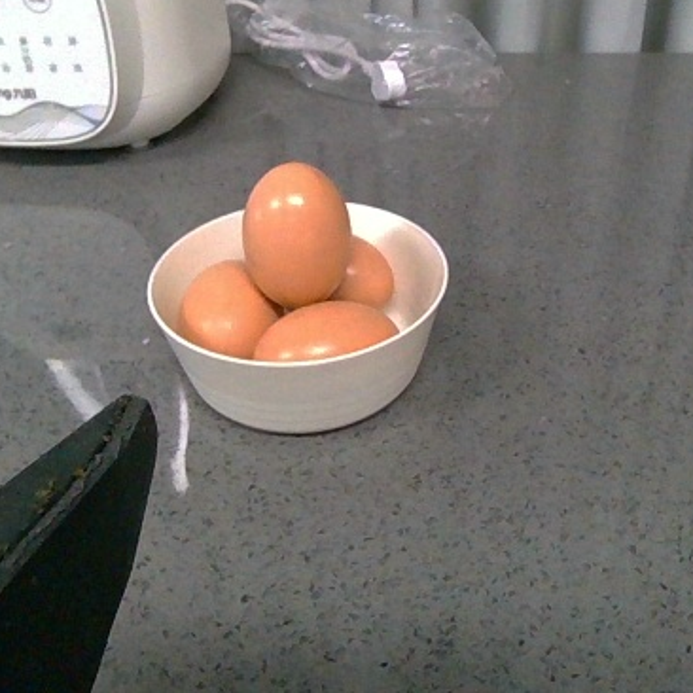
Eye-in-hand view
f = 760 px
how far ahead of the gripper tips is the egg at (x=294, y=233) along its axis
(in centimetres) 16.7
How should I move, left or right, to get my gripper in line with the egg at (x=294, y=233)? left
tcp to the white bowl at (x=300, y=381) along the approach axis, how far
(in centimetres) 12.4
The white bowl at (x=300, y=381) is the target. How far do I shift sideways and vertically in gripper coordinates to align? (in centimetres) left by 3.8 and down by 9.8
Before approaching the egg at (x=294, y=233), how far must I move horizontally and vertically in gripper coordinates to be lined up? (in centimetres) left by 4.2 and down by 6.5
